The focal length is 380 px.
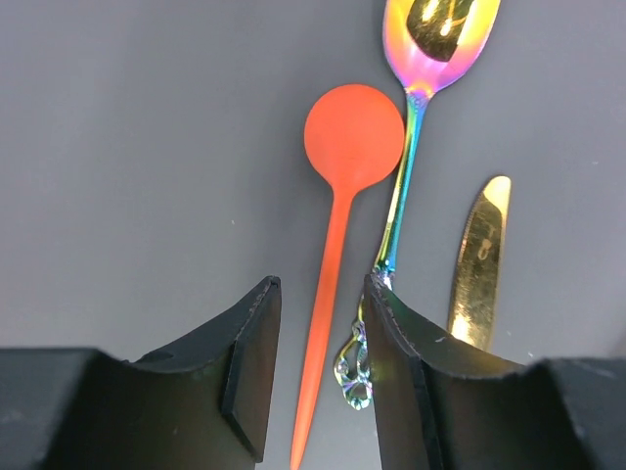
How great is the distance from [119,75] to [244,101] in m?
0.054

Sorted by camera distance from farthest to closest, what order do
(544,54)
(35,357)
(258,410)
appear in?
(544,54), (258,410), (35,357)

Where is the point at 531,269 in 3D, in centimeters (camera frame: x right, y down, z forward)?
(9.6, 1.5, 17.0)

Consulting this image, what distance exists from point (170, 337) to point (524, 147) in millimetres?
179

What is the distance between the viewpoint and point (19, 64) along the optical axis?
16.2cm

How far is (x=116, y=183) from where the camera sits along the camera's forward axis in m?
0.167

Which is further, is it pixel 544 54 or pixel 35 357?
pixel 544 54

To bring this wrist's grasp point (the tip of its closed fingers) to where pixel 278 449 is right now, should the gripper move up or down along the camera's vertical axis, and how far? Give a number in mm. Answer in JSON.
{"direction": "down", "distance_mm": 82}

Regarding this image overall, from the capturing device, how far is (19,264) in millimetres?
170

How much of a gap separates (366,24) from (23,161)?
16.0 cm

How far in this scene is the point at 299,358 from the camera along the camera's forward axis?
0.573ft

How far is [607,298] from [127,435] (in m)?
0.200

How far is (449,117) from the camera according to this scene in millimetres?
164

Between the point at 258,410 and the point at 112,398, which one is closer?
the point at 112,398

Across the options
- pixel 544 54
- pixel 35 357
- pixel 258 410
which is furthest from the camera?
pixel 544 54

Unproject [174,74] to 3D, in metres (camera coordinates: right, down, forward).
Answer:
(-0.061, -0.069, 0.162)

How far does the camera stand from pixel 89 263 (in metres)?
0.170

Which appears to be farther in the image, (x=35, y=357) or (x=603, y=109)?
(x=603, y=109)

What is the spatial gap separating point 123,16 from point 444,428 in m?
0.189

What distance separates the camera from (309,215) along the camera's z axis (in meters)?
0.168

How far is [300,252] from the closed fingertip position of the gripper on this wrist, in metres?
0.025

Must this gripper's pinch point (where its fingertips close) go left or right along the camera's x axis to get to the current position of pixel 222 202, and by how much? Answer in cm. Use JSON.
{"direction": "left", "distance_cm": 4.3}

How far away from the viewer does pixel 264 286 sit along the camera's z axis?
129 mm

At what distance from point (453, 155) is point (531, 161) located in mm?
35

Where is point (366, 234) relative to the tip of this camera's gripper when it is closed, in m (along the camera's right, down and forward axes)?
(0.020, -0.020, 0.021)

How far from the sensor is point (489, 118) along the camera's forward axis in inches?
6.44

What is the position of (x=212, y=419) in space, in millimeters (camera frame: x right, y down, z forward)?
(-17, 30, 62)
